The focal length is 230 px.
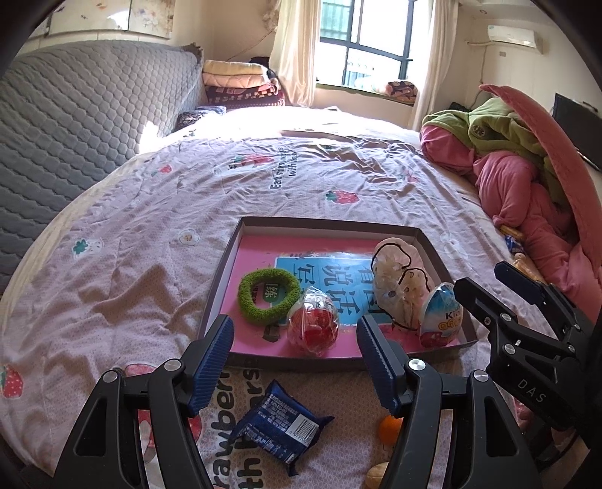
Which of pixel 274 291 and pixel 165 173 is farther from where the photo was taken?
pixel 165 173

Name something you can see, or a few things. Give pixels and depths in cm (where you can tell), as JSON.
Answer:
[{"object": "shallow box lid", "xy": [357, 338]}, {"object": "bedspread", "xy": [150, 263], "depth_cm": 28.2}]

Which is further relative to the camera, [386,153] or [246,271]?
[386,153]

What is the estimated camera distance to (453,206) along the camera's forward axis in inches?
19.50

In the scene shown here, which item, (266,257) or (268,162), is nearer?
(266,257)

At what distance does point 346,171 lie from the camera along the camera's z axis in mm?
581

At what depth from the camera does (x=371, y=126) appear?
1.140 metres

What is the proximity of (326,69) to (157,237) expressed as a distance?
3413mm

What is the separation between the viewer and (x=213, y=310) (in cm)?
24.0

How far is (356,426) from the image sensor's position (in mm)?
170

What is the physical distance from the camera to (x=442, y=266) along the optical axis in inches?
11.43

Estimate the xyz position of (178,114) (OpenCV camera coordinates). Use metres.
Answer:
(-0.667, -0.807, 0.994)

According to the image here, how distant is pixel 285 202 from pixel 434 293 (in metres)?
0.330

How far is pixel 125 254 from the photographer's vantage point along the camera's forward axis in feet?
0.973

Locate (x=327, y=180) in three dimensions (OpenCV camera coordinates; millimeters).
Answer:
(71, -182, 522)

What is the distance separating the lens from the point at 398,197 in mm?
507

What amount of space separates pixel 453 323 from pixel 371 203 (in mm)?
347

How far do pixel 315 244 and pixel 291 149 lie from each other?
1.420ft
